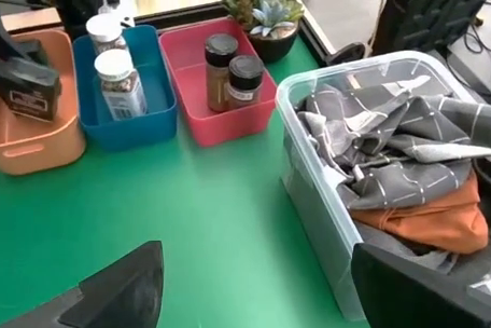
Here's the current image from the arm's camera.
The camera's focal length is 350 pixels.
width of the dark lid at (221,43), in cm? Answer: Close to 3.9 centimetres.
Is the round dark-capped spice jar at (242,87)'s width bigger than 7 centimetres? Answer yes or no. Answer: no
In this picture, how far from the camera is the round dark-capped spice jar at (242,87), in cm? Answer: Maybe 44.1 centimetres.
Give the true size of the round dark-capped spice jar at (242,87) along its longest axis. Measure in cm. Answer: Around 6.4 centimetres, longest side.
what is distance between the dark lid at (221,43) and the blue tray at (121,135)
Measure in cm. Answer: It's about 18.0 centimetres.
